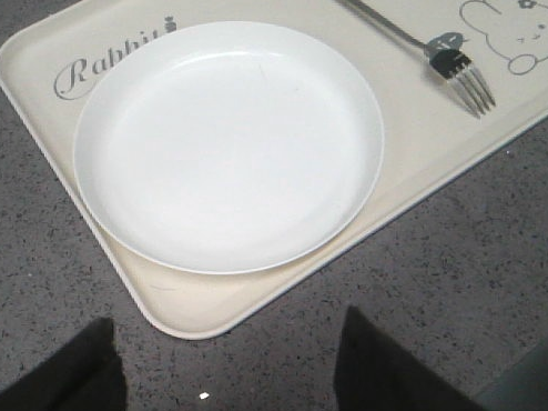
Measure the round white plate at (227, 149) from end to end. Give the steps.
Physical span ≈ 18.0 cm
Endpoints: (74, 147), (382, 147)
Span in the image = 382 − 74 = 308 px
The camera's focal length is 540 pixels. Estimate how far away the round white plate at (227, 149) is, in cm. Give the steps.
Distance from the camera = focal length × physical span ÷ span in the image = 540 × 18.0 ÷ 308 = 31.6 cm
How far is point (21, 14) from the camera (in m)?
0.41
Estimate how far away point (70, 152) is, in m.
0.34
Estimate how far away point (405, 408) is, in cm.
8.7
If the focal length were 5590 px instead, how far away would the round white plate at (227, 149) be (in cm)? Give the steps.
Distance from the camera = focal length × physical span ÷ span in the image = 5590 × 18.0 ÷ 308 = 326.7 cm
